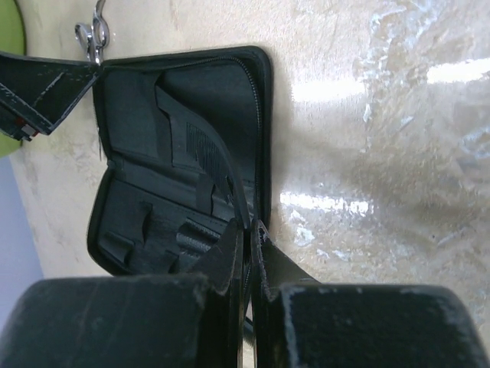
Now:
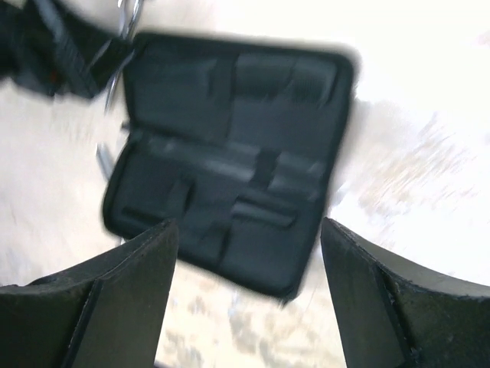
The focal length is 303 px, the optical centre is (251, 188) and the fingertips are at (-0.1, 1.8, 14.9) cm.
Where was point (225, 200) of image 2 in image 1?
[176, 228]
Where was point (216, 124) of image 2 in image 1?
[162, 150]
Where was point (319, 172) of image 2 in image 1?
[252, 192]
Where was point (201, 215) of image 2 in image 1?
[157, 243]
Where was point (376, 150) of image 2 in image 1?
[313, 158]
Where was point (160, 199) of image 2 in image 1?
[131, 226]
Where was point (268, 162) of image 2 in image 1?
[207, 185]
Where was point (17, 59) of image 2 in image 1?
out of view
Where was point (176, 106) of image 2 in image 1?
[133, 135]
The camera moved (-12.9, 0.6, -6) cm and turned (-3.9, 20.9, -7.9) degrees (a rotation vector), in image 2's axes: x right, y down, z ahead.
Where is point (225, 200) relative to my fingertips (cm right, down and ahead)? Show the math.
Same point in image 1: (176, 228)
Lens distortion: small
Without the rotation = (176, 228) rotated by (3.9, -20.9, 7.9) degrees = (37, 191)
Disparity in x = 37 - 225 = -188 px
Pixels from centre = 37 - 251 = -214 px
Depth = (focal length * move right - pixels from centre * move ahead) / disparity = (303 * (-12.9) - (-214) * (-6)) / (-188) = (-3908.7 - 1284) / (-188) = -5192.7 / (-188) = 27.6 cm
Right of the camera = (x - centre x) * depth / focal length = (225 - 251) * 27.6 / 303 = -2.4 cm
Down from the camera = (y - centre y) * depth / focal length = (200 - 188) * 27.6 / 303 = 1.1 cm
Offset = (right, down, depth) - fingertips = (-2.4, 1.1, 27.6) - (-0.1, 1.8, 14.9) = (-2.3, -0.7, 12.7) cm
Is that point where the fingertips would close? no
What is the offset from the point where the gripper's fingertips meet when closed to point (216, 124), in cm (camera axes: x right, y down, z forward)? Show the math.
Same point in image 1: (162, 150)
Lens distortion: small
Without the rotation = (162, 150) rotated by (3.9, -20.9, 7.9) degrees = (28, 95)
Disparity in x = 28 - 216 = -188 px
Pixels from centre = 28 - 251 = -223 px
Depth = (focal length * move right - pixels from centre * move ahead) / disparity = (303 * (-12.9) - (-223) * (-6)) / (-188) = (-3908.7 - 1338) / (-188) = -5246.7 / (-188) = 27.9 cm
Right of the camera = (x - centre x) * depth / focal length = (216 - 251) * 27.9 / 303 = -3.2 cm
Down from the camera = (y - centre y) * depth / focal length = (124 - 188) * 27.9 / 303 = -5.9 cm
Offset = (right, down, depth) - fingertips = (-3.2, -5.9, 27.9) - (-0.1, 1.8, 14.9) = (-3.1, -7.7, 13.0) cm
Is that point where the fingertips would close? no
